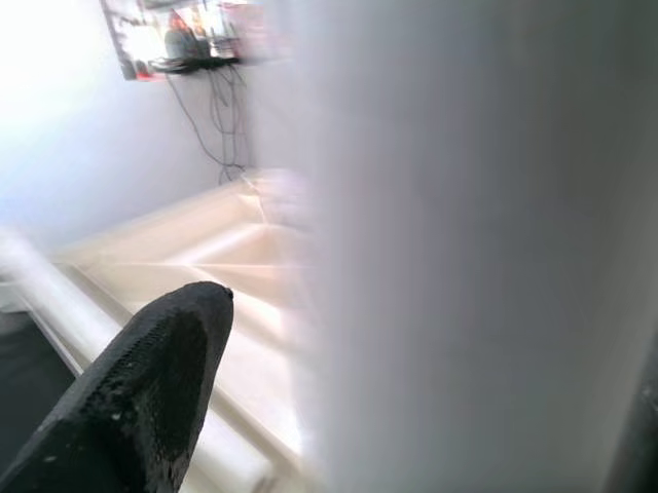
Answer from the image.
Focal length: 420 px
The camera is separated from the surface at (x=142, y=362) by 0.07 meters.
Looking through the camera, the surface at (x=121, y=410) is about 0.06 meters away.
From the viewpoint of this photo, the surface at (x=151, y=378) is 0.07 meters away.
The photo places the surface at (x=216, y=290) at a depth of 0.09 meters.
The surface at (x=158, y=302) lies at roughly 0.08 meters from the camera.
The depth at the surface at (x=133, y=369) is 0.06 meters.
